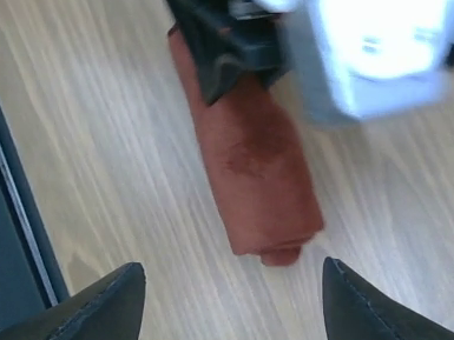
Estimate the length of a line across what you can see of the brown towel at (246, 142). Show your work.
Real size ≈ 5.9 cm
Edge pixels: (202, 155), (295, 128)
Apparent size = √((295 - 202)² + (155 - 128)²) = 97 px
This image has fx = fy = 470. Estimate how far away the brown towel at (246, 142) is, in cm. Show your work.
Depth = focal length × real size / apparent size = 470 × 5.9 / 97 = 28.6 cm
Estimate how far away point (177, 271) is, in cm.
33.8
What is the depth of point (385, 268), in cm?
32.2
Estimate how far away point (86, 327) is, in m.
0.097
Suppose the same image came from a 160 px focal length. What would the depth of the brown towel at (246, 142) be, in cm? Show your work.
Depth = focal length × real size / apparent size = 160 × 5.9 / 97 = 9.7 cm
